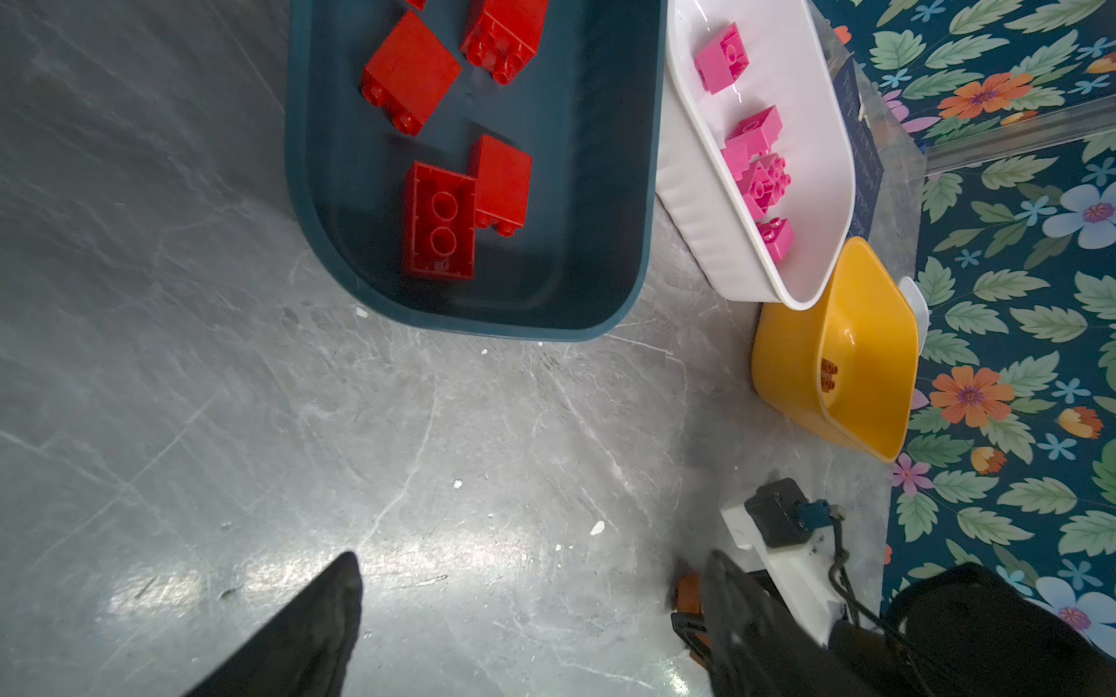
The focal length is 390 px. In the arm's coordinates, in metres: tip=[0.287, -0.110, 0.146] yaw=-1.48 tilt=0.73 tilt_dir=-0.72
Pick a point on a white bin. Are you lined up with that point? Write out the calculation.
White bin: at (784, 78)
Going straight down, the gripper lands at: (405, 454)
Error right in the image ≈ 0.295 m
Error up in the image ≈ 0.262 m
Image right, in the arm's axes = (cos(yaw), sin(yaw)) = (cos(-1.48), sin(-1.48)) = (0.091, -0.996)
Image up, in the arm's axes = (-sin(yaw), cos(yaw)) = (0.996, 0.091)
Move = error right × image right + error up × image up = 0.295 × (0.091, -0.996) + 0.262 × (0.996, 0.091) = (0.288, -0.270) m
New position = tip + move = (0.287, -0.110) + (0.288, -0.270) = (0.575, -0.380) m
Length of the move = √(0.288² + (-0.270)²) = 0.395 m
Lined up (within 0.02 m)? 0.395 ≥ 0.02, so no
